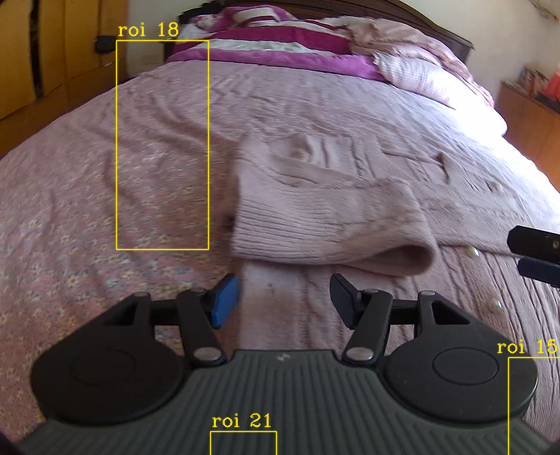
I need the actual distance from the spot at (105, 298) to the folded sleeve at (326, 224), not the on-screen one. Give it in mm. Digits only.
181
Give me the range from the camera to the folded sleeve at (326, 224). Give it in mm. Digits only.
212
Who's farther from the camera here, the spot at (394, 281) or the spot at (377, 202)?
spot at (377, 202)
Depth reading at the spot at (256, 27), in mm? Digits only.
1314
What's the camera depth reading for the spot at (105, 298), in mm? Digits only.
147
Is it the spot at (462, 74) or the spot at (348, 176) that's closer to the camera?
spot at (348, 176)
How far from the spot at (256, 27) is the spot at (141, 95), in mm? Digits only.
1186
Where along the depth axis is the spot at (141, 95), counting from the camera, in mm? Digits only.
536
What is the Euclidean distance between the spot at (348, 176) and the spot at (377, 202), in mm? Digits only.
56
